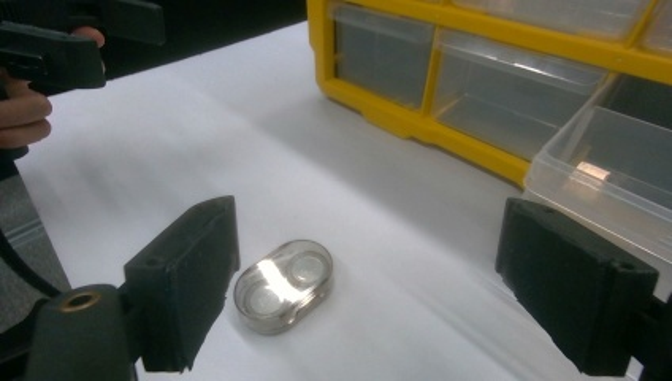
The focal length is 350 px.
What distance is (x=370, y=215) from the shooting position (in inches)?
10.36

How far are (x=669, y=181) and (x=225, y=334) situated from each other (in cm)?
25.5

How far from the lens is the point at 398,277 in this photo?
8.81 inches

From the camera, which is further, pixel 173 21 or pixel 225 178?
pixel 173 21

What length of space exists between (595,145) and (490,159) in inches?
3.50

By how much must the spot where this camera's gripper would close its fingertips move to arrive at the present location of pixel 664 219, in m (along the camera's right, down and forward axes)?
(0.108, 0.002, 0.009)

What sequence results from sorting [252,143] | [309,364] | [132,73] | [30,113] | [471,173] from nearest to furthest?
[309,364] → [30,113] → [471,173] → [252,143] → [132,73]

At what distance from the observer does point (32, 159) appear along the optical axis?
319 millimetres

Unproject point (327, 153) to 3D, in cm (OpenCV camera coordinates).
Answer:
(-0.7, -3.6, 32.0)

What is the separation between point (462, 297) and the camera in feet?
0.70

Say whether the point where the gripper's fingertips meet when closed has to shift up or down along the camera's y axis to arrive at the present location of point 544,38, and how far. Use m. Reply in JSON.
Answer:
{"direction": "up", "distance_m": 0.104}

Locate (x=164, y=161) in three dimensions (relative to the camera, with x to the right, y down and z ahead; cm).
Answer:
(-15.7, -2.8, 31.5)

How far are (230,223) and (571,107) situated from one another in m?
0.24

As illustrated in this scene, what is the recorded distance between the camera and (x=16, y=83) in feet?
0.69

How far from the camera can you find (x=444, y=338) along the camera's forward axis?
0.19 metres

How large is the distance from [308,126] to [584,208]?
0.858 feet

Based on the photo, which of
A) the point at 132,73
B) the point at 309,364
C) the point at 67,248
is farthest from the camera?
the point at 132,73

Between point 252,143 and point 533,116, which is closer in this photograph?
point 533,116

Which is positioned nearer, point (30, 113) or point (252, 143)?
point (30, 113)

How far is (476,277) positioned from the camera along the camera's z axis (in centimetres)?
22.3

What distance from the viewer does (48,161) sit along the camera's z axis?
31.7 cm

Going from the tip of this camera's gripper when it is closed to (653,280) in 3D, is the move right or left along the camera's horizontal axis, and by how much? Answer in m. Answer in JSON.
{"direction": "right", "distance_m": 0.046}

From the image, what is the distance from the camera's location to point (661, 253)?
12.3 centimetres

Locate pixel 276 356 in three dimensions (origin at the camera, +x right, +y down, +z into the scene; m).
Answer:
(-0.032, 0.091, 0.188)

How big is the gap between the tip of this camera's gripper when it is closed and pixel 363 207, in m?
0.16

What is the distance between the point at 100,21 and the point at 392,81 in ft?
0.77

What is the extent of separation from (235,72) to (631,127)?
0.41 m
